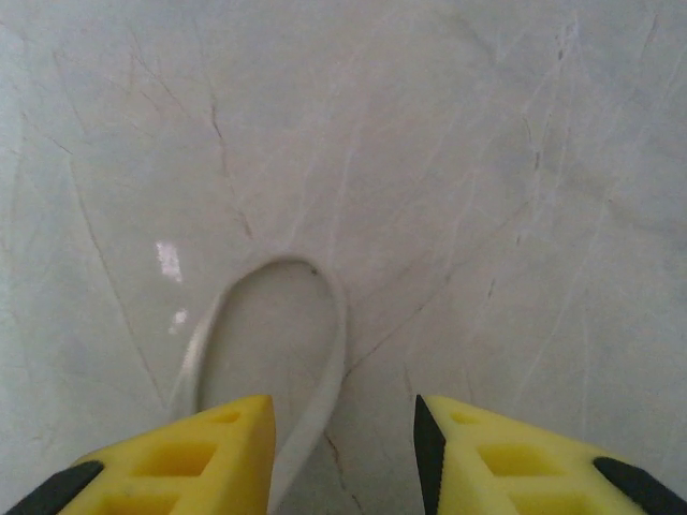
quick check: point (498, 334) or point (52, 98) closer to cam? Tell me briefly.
Going with point (498, 334).
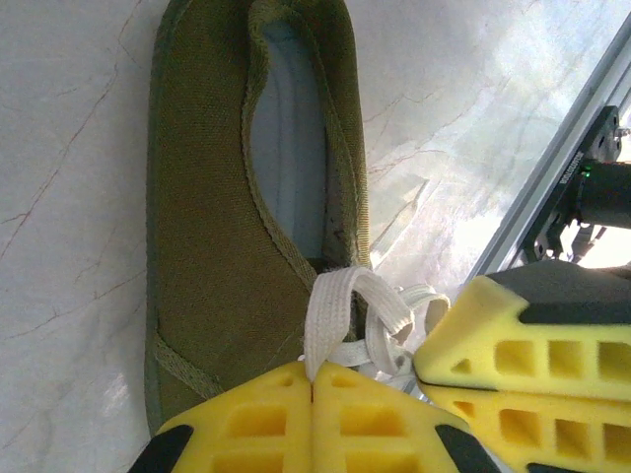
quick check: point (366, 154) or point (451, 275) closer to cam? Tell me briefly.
Going with point (366, 154).
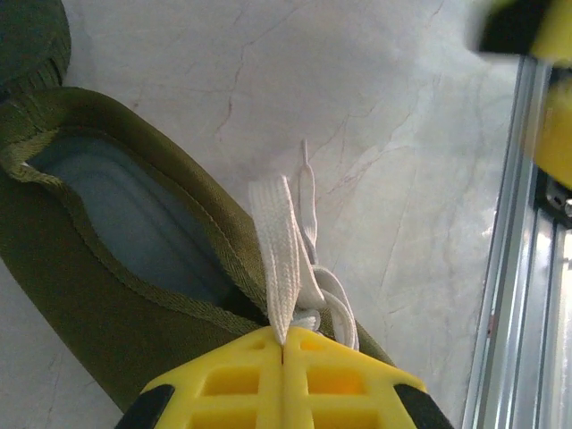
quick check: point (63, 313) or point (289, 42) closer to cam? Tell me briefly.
Going with point (63, 313).
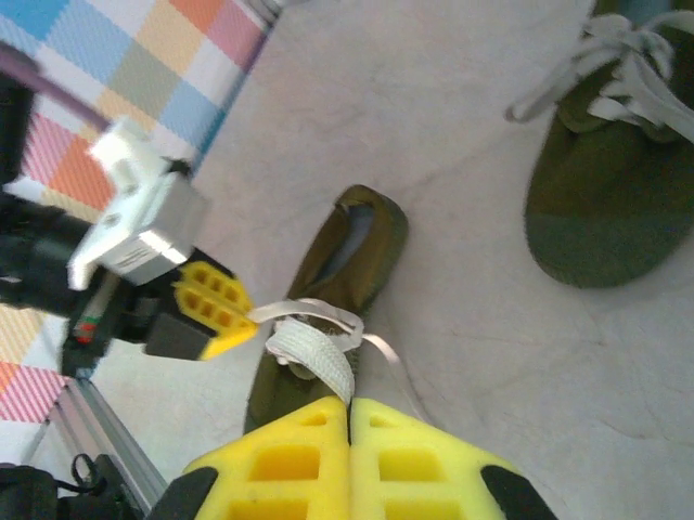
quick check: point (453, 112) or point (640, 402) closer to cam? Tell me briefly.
Going with point (640, 402).
